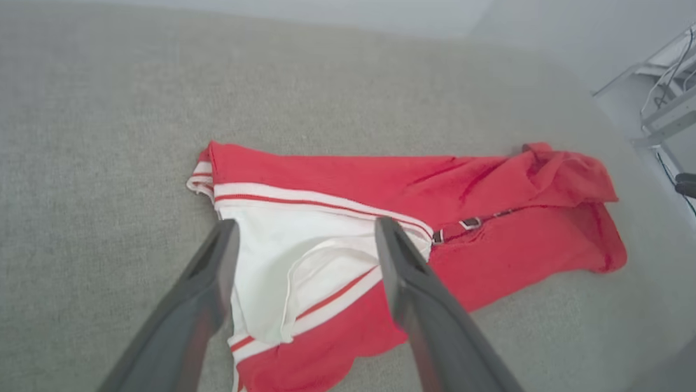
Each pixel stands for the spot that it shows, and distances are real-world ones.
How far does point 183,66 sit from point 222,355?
0.806 feet

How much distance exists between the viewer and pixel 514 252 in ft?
1.12

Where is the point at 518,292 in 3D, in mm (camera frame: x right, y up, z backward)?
(159, -90, -343)

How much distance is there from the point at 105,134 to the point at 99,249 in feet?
0.30

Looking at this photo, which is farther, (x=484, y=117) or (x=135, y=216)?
(x=484, y=117)

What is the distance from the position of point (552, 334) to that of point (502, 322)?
6.4cm

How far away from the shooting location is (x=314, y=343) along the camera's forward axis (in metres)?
0.23

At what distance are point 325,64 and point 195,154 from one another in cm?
19.0

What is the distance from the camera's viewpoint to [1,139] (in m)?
0.21

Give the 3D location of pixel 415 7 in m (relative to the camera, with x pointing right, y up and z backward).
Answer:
(0.133, 0.373, -0.664)

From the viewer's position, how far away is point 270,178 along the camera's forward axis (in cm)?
25.6

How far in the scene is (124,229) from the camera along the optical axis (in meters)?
0.22

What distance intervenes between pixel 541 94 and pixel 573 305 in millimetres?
338

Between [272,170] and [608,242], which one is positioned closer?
[272,170]

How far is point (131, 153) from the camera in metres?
0.24

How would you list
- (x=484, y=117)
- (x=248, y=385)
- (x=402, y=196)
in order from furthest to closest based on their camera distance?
1. (x=484, y=117)
2. (x=402, y=196)
3. (x=248, y=385)

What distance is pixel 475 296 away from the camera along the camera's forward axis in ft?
0.99

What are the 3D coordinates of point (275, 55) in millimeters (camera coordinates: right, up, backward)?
(-77, 149, -349)

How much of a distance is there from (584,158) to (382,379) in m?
0.33

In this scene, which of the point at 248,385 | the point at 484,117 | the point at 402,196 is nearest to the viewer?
the point at 248,385

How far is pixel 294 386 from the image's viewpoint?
0.21m

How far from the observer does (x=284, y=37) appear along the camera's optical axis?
0.37 m

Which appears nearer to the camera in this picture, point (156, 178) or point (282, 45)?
point (156, 178)
